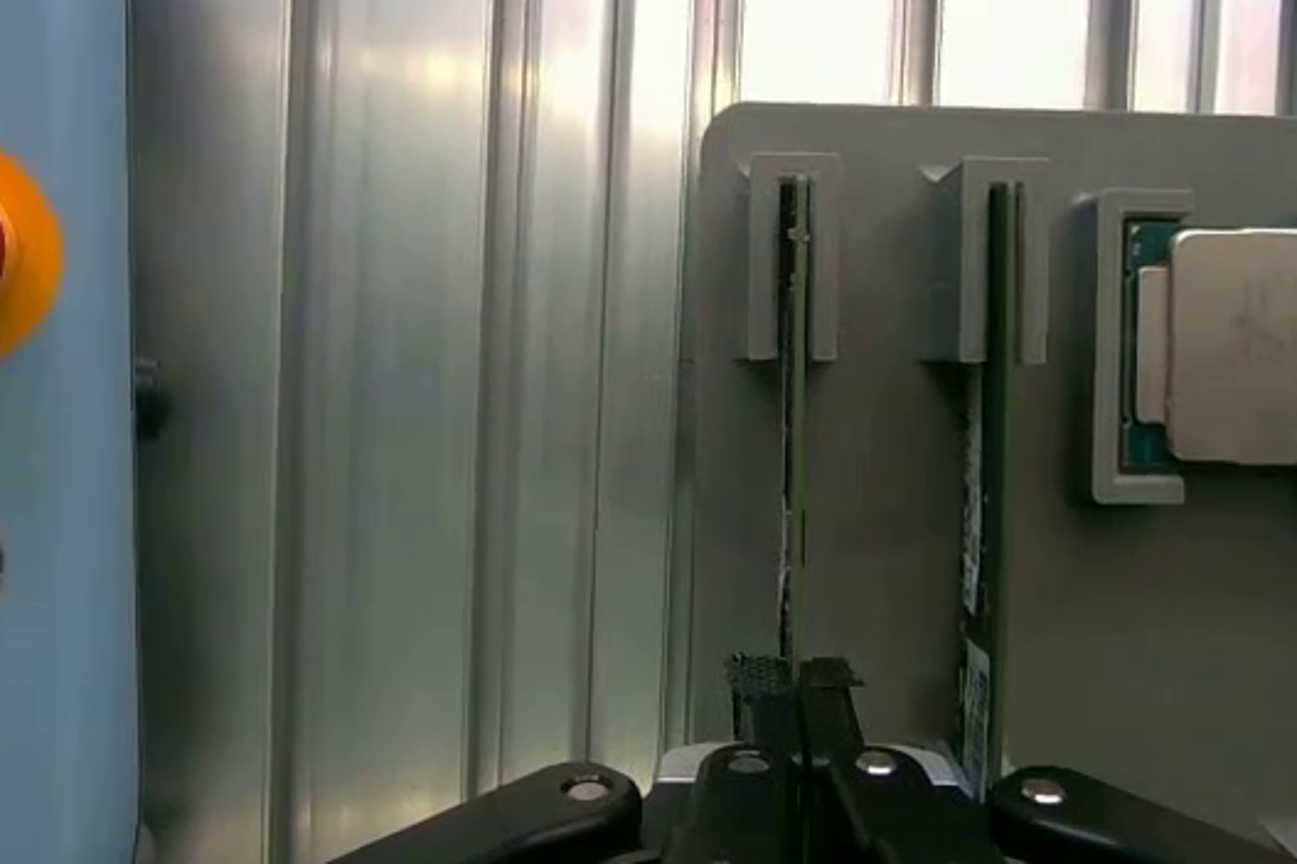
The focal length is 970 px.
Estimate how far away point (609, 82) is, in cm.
19.4
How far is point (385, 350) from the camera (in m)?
0.193
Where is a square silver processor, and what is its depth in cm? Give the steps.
Position in the image: (1271, 304)
Opposite edges: (1269, 230), (1269, 464)
Span in the image = 464 - 230 = 234 px
Actual span ~ 4.3 cm
Distance = focal length * actual span / span in the image = 970 * 4.3 / 234 = 17.8 cm
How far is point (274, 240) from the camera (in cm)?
19.1
